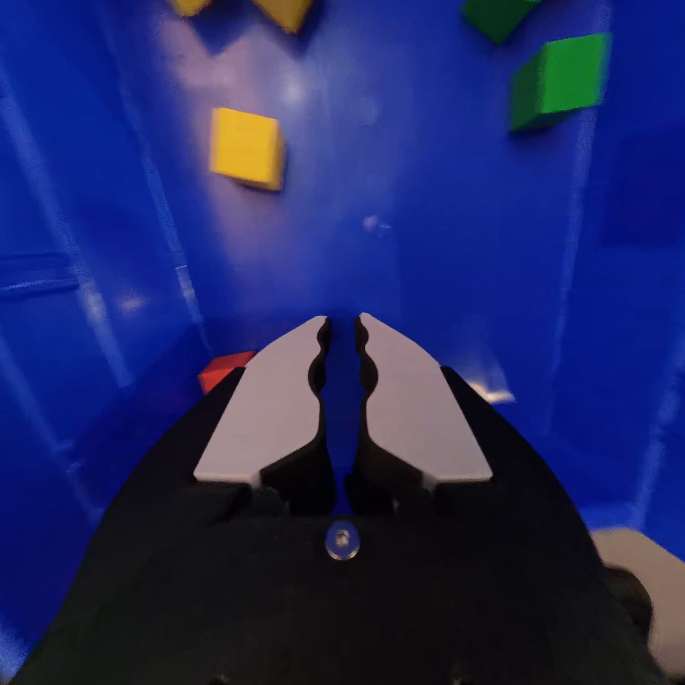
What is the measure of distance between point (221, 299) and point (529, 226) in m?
0.15

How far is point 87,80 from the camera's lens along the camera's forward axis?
96 millimetres

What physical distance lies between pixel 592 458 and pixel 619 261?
0.10 metres

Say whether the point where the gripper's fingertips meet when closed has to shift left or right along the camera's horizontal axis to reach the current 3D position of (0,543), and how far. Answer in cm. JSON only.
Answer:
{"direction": "left", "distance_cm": 7.7}

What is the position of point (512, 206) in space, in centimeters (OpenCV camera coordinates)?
(7.7, -6.1, 13.0)

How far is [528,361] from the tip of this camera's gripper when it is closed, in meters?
0.10

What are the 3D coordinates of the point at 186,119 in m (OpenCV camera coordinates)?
(-0.063, -0.090, 0.116)

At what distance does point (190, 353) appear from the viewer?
13.5 cm

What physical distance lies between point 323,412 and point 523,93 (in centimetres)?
13.8

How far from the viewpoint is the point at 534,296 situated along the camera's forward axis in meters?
0.14

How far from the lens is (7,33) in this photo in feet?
0.25

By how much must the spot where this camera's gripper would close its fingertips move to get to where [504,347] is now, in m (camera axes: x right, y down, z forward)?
(0.086, 0.013, 0.010)

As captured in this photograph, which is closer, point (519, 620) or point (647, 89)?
point (519, 620)

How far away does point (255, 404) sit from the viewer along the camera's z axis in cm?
8.0

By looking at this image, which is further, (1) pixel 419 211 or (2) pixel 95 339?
(1) pixel 419 211

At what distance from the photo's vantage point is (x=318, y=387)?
10.0 cm

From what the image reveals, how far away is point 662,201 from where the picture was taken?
0.10 meters

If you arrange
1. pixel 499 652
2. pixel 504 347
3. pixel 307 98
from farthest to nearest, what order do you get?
pixel 504 347 > pixel 307 98 > pixel 499 652

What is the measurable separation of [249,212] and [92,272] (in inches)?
2.52

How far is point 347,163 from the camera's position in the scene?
0.12 meters

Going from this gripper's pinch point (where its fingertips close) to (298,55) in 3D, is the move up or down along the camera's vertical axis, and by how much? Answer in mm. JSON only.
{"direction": "up", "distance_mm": 100}

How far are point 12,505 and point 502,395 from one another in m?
0.19

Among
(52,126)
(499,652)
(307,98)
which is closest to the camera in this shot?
(499,652)

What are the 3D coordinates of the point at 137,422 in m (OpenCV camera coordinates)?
(-0.073, 0.028, 0.102)

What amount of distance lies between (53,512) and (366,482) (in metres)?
0.12

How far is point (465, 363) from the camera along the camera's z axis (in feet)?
0.51

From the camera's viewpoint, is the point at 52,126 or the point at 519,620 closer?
the point at 519,620
